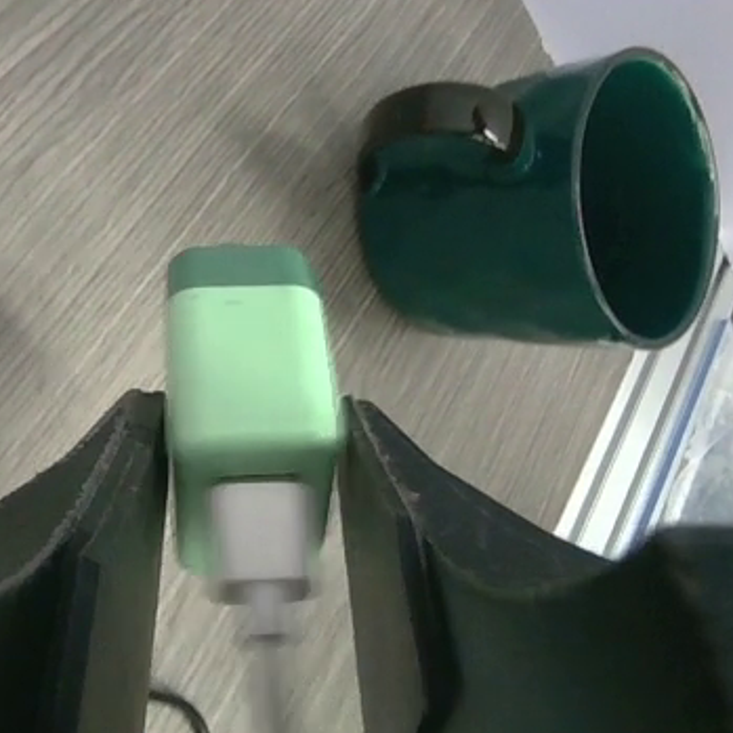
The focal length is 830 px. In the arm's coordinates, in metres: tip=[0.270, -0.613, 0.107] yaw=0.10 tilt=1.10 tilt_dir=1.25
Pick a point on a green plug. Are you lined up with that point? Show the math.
Green plug: pixel (253, 358)
Where the gripper would land if lowered vertically: (54, 400)
Gap right in the image: about -0.009 m, ignoring height (the point only appears right of the landing spot because of the viewpoint)
Gap up in the image: about 0.009 m
Image right, in the arm's axes = (cos(yaw), sin(yaw)) = (cos(0.10), sin(0.10)) = (0.995, 0.100)
Image up, in the arm's axes = (-sin(yaw), cos(yaw)) = (-0.100, 0.995)
Move = gap right * image right + gap up * image up = -0.009 * (0.995, 0.100) + 0.009 * (-0.100, 0.995) = (-0.010, 0.008) m
Goal = tip + move = (0.270, -0.613) + (-0.010, 0.008) = (0.260, -0.605) m
Length of the move = sqrt((-0.010)^2 + 0.008^2) = 0.013 m
Lined up (within 0.02 m)? 0.013 < 0.02, so yes
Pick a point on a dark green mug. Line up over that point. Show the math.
Dark green mug: pixel (532, 213)
Where the gripper would land if lowered vertically: (54, 400)
Gap right in the image: about 0.104 m
Gap up in the image: about 0.050 m
Image right, in the arm's axes = (cos(yaw), sin(yaw)) = (cos(0.10), sin(0.10)) = (0.995, 0.100)
Image up, in the arm's axes = (-sin(yaw), cos(yaw)) = (-0.100, 0.995)
Move = gap right * image right + gap up * image up = 0.104 * (0.995, 0.100) + 0.050 * (-0.100, 0.995) = (0.098, 0.060) m
Goal = tip + move = (0.270, -0.613) + (0.098, 0.060) = (0.368, -0.553) m
Length of the move = sqrt(0.098^2 + 0.060^2) = 0.115 m
Already lined up (within 0.02 m)? 0.115 >= 0.02, so no
